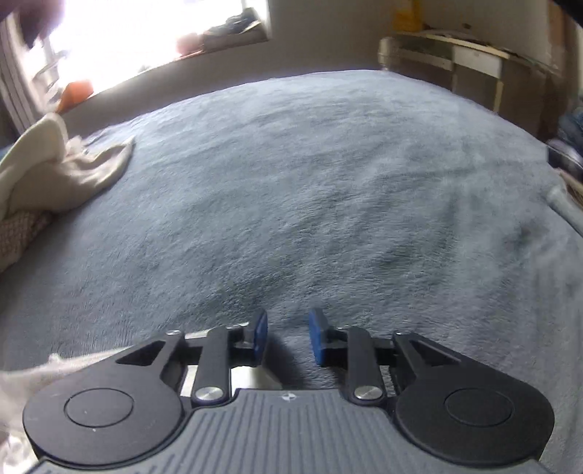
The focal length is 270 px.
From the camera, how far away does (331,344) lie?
0.301 feet

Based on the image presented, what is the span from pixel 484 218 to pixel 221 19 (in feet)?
7.123

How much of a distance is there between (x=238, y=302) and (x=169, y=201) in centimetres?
16.4

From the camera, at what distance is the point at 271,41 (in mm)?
1112

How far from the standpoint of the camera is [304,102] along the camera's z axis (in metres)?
0.460

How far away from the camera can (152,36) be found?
4.535 feet

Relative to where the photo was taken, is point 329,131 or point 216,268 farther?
point 329,131

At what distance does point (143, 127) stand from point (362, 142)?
0.534 m

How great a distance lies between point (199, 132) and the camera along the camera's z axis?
0.418m

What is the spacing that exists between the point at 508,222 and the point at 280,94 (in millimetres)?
517

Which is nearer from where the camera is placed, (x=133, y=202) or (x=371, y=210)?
(x=371, y=210)

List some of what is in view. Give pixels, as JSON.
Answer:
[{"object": "white sweatshirt", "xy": [33, 379]}]

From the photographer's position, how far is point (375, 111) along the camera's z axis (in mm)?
400

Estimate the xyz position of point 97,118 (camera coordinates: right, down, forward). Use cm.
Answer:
(-106.4, -73.3, 110.4)

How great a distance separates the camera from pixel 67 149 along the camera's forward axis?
337mm

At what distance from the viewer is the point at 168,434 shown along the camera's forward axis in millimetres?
41

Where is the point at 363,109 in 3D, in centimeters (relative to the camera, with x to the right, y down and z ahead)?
(12.5, -23.8, 40.7)

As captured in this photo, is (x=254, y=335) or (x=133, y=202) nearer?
(x=254, y=335)
